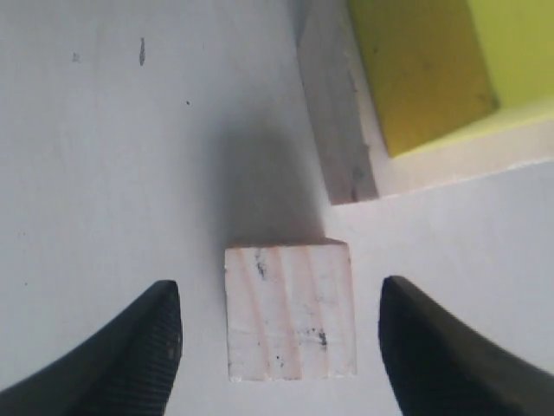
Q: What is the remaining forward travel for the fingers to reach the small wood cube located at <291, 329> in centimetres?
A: 2.6 cm
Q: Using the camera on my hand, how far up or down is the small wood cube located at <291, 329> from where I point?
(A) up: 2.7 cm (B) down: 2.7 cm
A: B
